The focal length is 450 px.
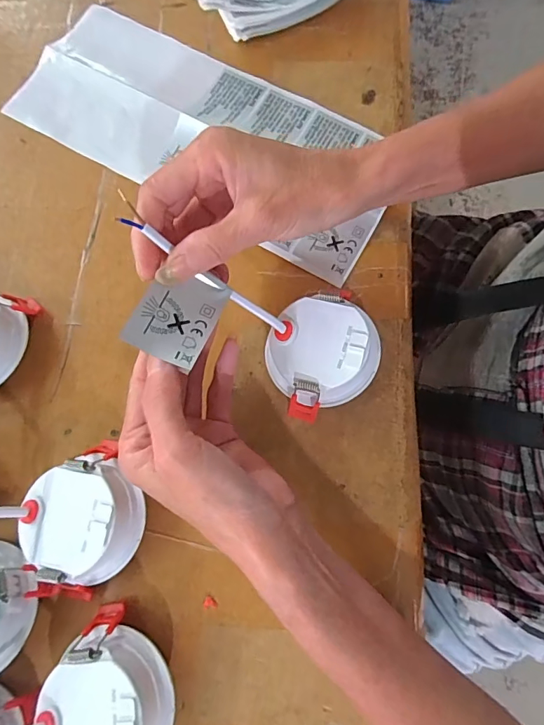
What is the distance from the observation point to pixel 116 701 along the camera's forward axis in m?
0.220

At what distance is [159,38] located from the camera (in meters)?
0.364

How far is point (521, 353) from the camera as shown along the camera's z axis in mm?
323

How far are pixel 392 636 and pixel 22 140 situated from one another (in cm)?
41.0

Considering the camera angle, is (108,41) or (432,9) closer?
(108,41)

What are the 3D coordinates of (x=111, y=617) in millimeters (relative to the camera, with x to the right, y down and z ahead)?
(-91, 145, 254)

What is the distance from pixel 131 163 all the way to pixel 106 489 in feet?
0.776

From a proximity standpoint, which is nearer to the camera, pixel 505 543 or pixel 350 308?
pixel 350 308

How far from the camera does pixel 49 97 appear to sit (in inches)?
13.67

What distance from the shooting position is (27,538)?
24.7 centimetres

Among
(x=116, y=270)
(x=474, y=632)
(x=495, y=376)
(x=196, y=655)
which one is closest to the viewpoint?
(x=196, y=655)

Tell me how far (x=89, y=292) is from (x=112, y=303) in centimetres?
1.9

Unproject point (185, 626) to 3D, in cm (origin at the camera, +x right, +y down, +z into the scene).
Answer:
(-5.0, 15.3, 26.0)

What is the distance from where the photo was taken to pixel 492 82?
133.5 cm

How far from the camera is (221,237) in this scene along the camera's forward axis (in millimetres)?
228

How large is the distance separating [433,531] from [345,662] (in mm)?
221

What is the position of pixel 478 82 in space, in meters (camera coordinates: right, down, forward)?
(0.612, -0.830, 1.328)

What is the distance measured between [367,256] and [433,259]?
0.161 metres

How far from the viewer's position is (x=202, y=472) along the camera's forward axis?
0.201 meters

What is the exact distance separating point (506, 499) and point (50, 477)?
0.296m

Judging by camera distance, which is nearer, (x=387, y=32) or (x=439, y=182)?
(x=439, y=182)

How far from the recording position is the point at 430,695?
0.206m

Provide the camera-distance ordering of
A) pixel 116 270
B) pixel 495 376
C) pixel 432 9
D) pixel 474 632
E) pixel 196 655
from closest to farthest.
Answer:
pixel 196 655, pixel 116 270, pixel 495 376, pixel 474 632, pixel 432 9
